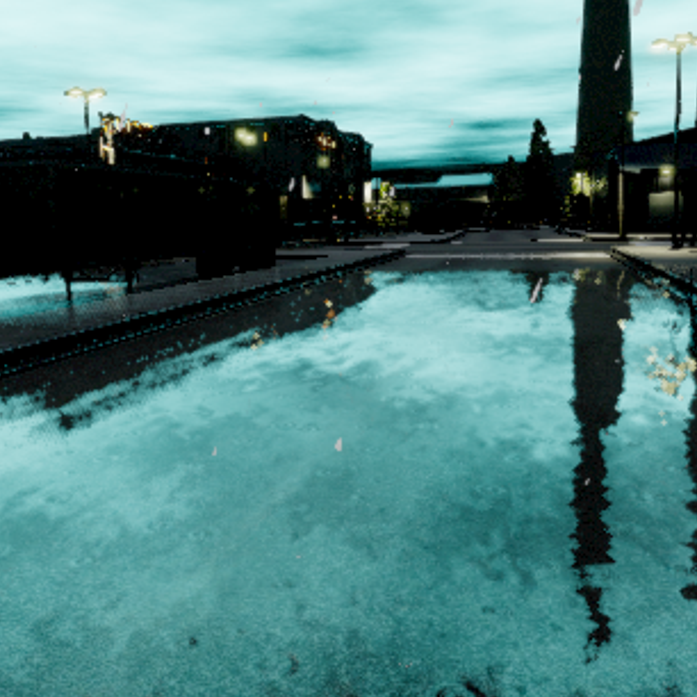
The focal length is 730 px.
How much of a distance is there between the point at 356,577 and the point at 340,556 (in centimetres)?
29

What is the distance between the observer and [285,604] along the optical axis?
415cm

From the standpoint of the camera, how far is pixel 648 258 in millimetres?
29579

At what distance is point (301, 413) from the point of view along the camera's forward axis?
8.11 meters

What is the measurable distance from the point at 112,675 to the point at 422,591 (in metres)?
1.71

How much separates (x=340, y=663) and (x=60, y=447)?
14.5ft

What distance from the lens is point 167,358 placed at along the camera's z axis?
1147cm

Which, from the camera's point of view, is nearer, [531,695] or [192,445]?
[531,695]

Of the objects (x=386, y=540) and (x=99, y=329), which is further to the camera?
(x=99, y=329)

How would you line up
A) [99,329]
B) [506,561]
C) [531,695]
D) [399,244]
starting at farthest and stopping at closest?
1. [399,244]
2. [99,329]
3. [506,561]
4. [531,695]

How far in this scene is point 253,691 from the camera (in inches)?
135

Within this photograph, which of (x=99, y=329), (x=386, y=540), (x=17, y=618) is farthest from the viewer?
(x=99, y=329)

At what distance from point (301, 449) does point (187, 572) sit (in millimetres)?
2416

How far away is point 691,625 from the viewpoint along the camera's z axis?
390 cm

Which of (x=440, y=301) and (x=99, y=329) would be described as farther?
(x=440, y=301)

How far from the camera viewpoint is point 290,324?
49.0ft

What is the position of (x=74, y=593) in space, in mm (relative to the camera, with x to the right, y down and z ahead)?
(-1595, 1406, 4299)

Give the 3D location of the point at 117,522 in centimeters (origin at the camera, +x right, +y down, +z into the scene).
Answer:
(-166, 123, 528)

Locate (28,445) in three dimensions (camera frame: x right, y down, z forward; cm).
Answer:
(-313, 93, 712)

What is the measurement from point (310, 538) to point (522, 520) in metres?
1.49

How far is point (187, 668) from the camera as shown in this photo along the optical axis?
3588mm

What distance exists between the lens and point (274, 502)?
18.4 ft

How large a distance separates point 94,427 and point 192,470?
6.33ft
